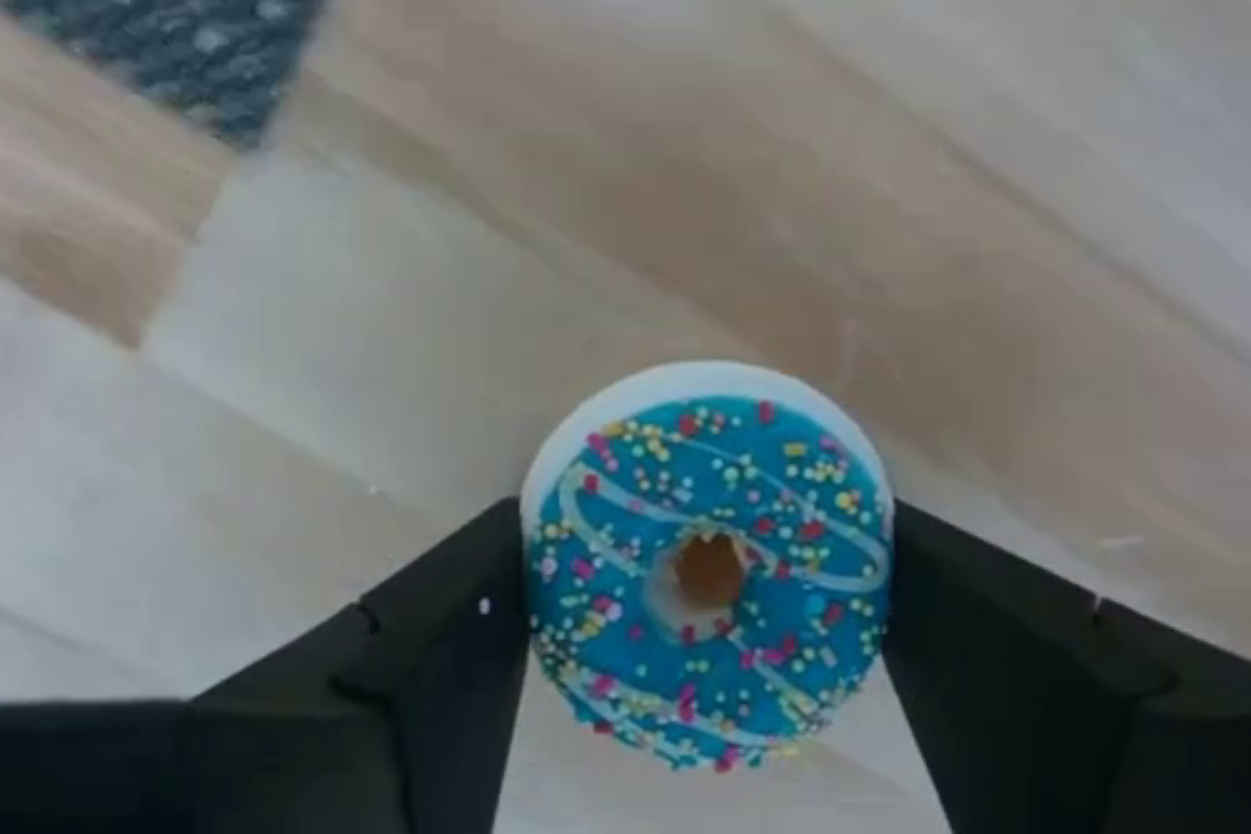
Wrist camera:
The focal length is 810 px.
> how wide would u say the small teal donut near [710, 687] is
4.1 centimetres
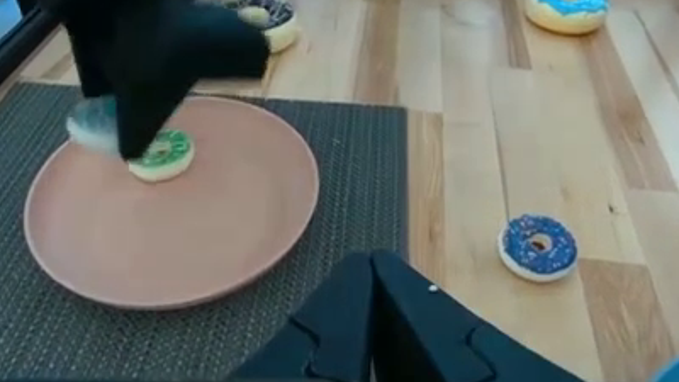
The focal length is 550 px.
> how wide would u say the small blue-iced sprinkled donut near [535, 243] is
5.0 centimetres
